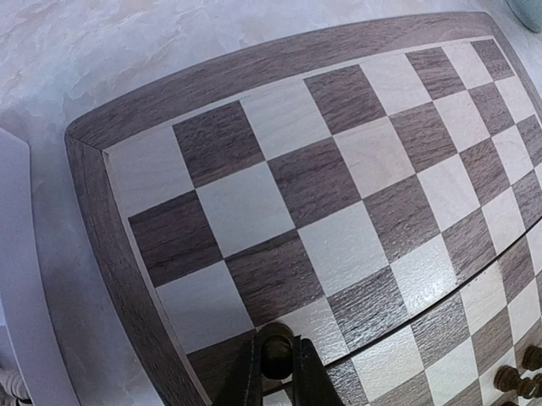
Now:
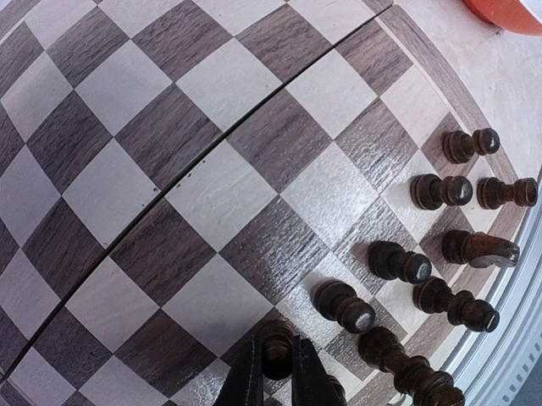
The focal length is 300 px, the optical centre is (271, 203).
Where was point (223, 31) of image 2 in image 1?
[506, 178]
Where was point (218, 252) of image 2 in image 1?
[470, 335]
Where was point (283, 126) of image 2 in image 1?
[520, 261]
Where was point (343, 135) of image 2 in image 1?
[539, 274]
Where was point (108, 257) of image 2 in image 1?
[409, 325]
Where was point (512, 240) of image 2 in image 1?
out of view
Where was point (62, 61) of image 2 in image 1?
[405, 138]
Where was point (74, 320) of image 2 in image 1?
[351, 372]
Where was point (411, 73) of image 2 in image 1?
out of view
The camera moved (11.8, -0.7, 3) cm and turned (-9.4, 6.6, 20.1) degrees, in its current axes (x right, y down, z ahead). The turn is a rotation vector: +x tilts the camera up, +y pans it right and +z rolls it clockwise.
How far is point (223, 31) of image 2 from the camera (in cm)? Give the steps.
In image 1: (506, 178)
Lens distortion: too large to triangulate
Depth by eye ≈ 10.6 cm
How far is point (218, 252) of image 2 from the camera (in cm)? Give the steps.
In image 1: (470, 335)
Lens distortion: too large to triangulate
Depth by eye ≈ 10.5 cm
